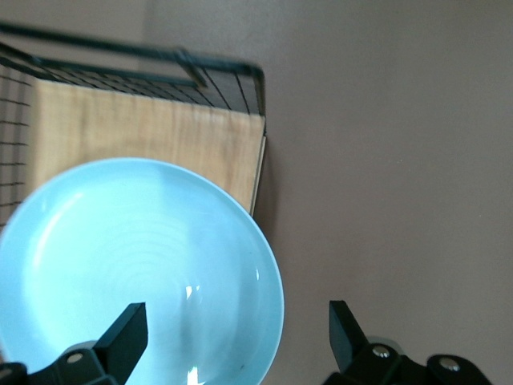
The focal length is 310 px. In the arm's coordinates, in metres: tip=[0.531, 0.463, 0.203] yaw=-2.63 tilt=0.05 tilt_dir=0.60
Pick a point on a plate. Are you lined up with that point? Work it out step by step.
Plate: pixel (135, 257)
Going straight down, the gripper lands at: (244, 278)
Offset right in the image ≈ -0.071 m
Offset up in the image ≈ 0.014 m
Image right, in the arm's axes = (cos(yaw), sin(yaw)) = (cos(-2.63), sin(-2.63)) = (-0.872, -0.490)
Image up, in the arm's axes = (-sin(yaw), cos(yaw)) = (0.490, -0.872)
Move = offset right × image right + offset up × image up = -0.071 × (-0.872, -0.490) + 0.014 × (0.490, -0.872) = (0.069, 0.023) m
Target = tip + move = (0.531, 0.463) + (0.069, 0.023) = (0.600, 0.486) m
Distance to move = √(0.069² + 0.023²) = 0.073 m
Lined up (within 0.02 m)? 0.073 ≥ 0.02, so no
